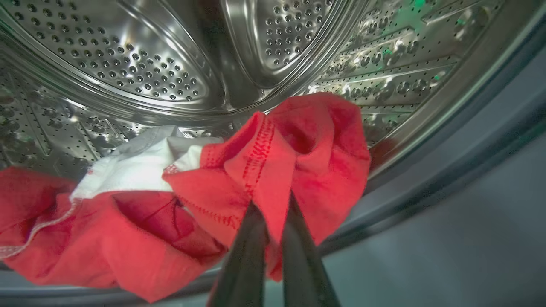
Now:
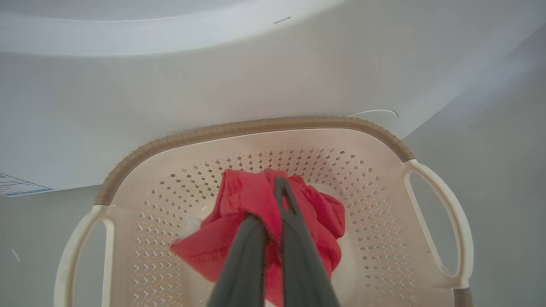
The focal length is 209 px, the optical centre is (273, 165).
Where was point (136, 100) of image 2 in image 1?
out of view
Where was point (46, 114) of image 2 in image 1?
out of view
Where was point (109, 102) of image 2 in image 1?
out of view
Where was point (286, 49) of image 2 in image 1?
out of view
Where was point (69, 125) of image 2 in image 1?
out of view
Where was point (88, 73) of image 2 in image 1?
out of view
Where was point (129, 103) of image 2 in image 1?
out of view
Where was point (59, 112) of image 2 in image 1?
out of view
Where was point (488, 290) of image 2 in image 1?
out of view
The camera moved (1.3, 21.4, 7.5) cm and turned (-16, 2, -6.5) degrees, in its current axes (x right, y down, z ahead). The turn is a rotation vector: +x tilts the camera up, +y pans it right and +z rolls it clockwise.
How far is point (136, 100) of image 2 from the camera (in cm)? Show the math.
In image 1: out of view, so can't triangulate
Depth by eye ≈ 18.1 cm
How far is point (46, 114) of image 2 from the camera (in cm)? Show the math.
In image 1: out of view, so can't triangulate
Depth by eye ≈ 17.1 cm
